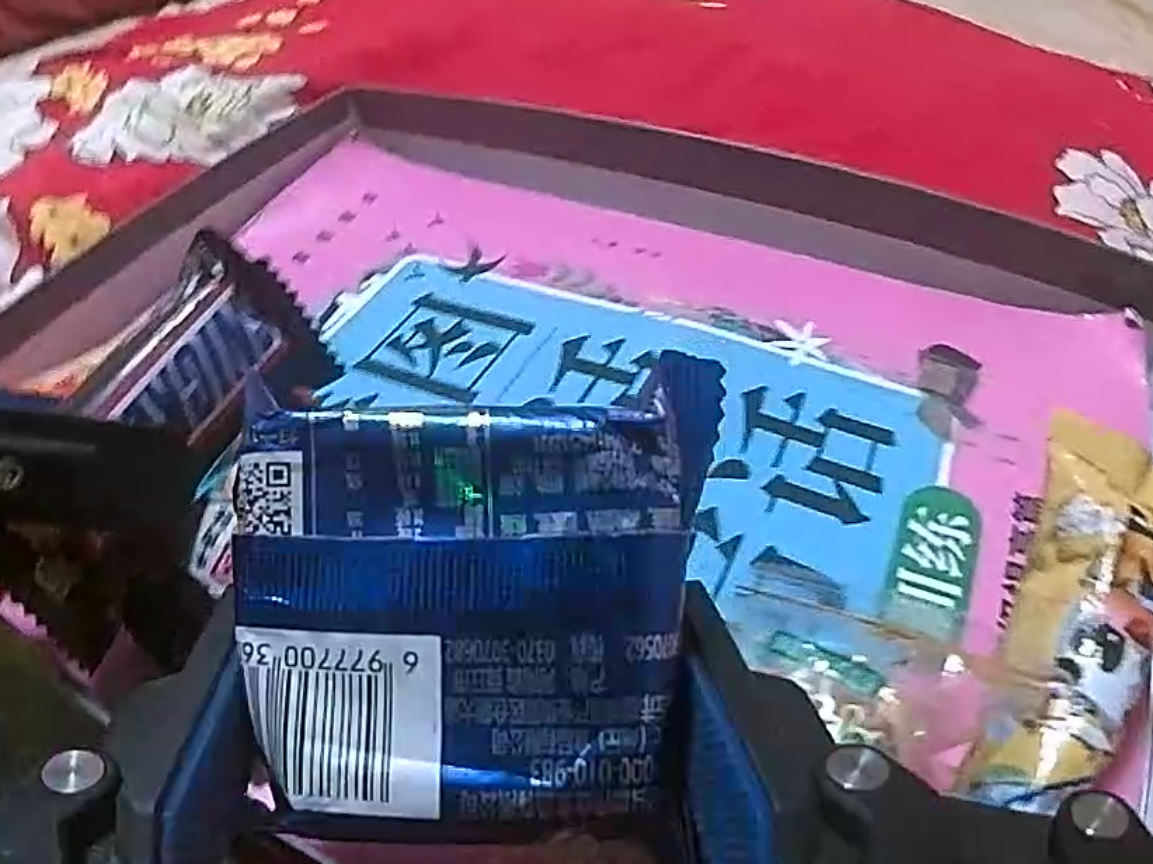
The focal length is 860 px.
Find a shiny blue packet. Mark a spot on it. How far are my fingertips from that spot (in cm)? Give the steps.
Where the fingertips would meet: at (475, 617), depth ≈ 12.9 cm
Shiny blue packet: at (450, 661), depth ≈ 9.2 cm
Forward = object depth - fingertip depth = 9.2 - 12.9 = -3.7 cm
Right of the fingertips ≈ -0.3 cm
Down from the fingertips ≈ -0.5 cm
Straight-line distance = sqrt(forward^2 + right^2 + down^2) = sqrt((-3.7)^2 + (-0.3)^2 + (-0.5)^2) = 3.7 cm
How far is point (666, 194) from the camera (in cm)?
26.9
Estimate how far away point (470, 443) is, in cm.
9.8
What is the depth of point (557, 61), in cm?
39.7
